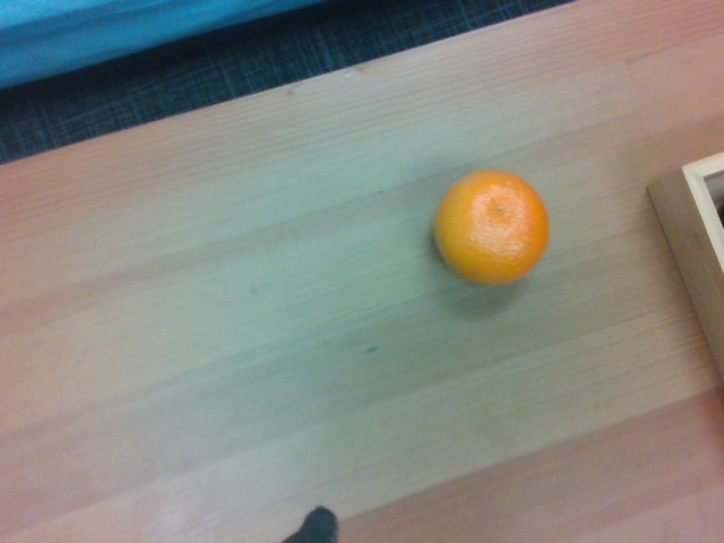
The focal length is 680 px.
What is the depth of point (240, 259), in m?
0.333
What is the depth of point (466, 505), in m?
0.322
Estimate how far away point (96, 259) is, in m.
0.329
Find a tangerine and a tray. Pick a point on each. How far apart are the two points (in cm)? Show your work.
Tangerine: at (490, 226), depth ≈ 30.2 cm
Tray: at (696, 238), depth ≈ 31.7 cm
Gap in the image plane ≈ 9.7 cm
Depth gap = 31.7 - 30.2 = 1.5 cm
Distance = sqrt(gap in the image plane^2 + depth gap^2) = sqrt(9.7^2 + 1.5^2) = 9.8 cm
